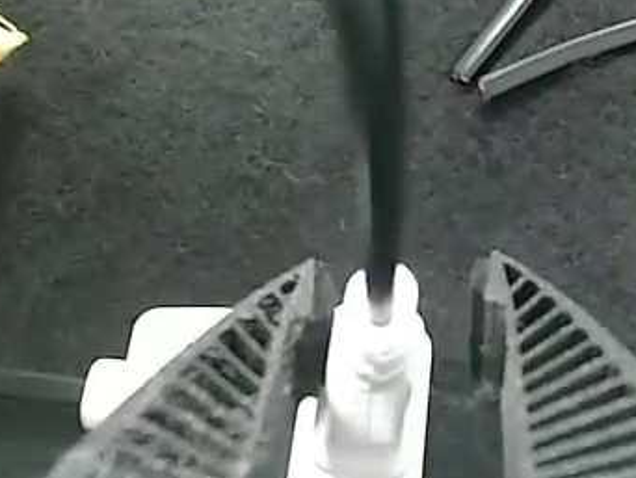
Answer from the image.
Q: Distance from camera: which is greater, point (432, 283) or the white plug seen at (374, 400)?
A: point (432, 283)
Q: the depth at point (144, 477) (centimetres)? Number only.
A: 9.2
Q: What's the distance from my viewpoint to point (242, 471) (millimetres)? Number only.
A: 93
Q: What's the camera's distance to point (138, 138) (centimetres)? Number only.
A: 17.6
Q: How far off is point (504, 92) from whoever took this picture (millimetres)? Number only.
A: 171
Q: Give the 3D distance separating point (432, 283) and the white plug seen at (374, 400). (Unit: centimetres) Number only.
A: 4.2
